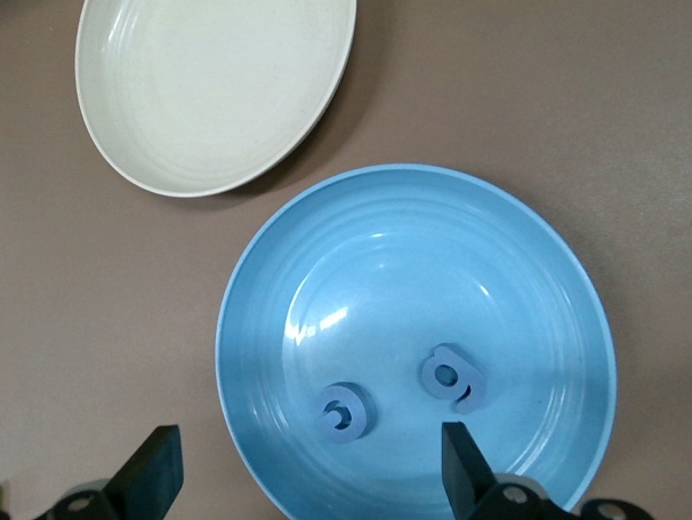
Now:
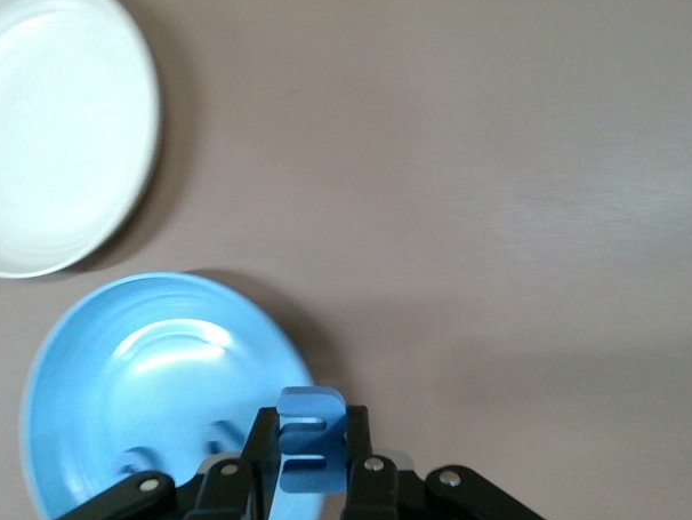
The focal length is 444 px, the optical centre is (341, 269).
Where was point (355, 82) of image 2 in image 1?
out of view
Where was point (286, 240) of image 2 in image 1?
[512, 127]
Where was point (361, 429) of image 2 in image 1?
on the gripper
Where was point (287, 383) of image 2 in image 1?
[534, 288]
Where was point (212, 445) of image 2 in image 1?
[439, 371]
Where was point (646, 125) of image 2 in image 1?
out of view
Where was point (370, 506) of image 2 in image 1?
on the gripper
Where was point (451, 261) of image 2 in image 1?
out of view
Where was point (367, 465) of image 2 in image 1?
on the gripper
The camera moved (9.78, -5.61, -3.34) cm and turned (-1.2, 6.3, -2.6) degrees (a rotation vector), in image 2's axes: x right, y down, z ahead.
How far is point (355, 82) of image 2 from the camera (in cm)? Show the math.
In image 1: out of view, so can't triangulate
Depth by eye ≈ 25.3 cm
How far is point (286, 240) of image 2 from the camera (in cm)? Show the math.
In image 1: (512, 127)
Lens distortion: small
Without the rotation = (512, 127) rotated by (1.2, -6.3, 2.6) degrees = (465, 129)
Disparity in x = 465 − 286 = 179 px
Pixels from centre = 465 − 341 = 124 px
Depth = (focal length × move right − pixels from centre × move ahead) ÷ disparity = (444 × 9.78 − 124 × (-3.34)) ÷ 179 = (4342.32 − (-414.16)) ÷ 179 = 4756.48 ÷ 179 = 26.6 cm
